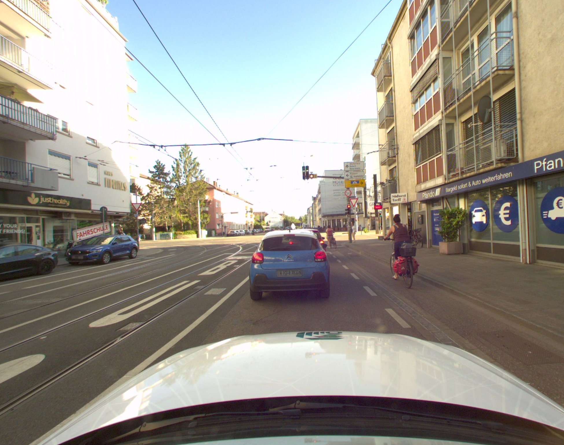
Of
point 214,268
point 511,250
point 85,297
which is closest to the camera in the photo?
point 85,297

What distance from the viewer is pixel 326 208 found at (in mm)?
73130

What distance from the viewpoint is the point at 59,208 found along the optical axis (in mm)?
19203

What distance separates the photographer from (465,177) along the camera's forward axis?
9596 mm

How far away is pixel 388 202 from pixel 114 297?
16259 mm

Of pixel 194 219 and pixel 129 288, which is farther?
pixel 194 219

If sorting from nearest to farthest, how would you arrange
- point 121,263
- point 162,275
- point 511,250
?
point 511,250
point 162,275
point 121,263

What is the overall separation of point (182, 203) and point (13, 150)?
44120 mm

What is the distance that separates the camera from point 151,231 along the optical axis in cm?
6063

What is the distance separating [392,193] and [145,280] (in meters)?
15.3

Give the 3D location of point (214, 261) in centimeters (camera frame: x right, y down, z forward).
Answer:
(-313, 185, 1390)

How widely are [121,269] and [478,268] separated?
1351 centimetres

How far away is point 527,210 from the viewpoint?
730 cm

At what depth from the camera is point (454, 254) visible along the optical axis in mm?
10475

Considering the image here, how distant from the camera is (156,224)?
65132mm

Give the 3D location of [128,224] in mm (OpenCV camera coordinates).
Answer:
(-32197, 430, 64579)

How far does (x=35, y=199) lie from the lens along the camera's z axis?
17.5 m

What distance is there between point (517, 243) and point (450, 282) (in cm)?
382

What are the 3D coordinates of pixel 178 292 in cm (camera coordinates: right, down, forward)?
(-246, 170, 723)

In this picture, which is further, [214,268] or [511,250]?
[214,268]

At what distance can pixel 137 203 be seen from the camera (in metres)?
26.1

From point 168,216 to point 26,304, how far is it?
6892 cm
